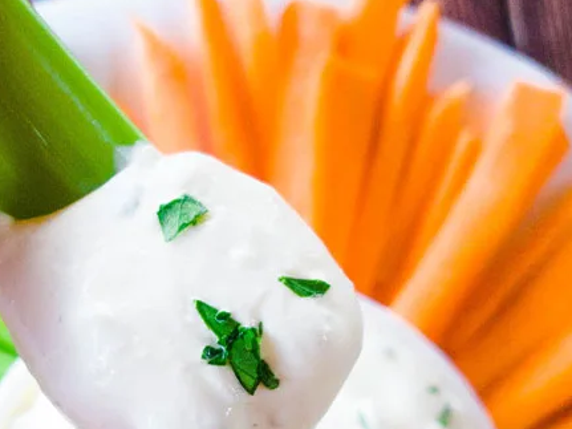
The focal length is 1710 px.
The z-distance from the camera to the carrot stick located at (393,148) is 34.6 cm.
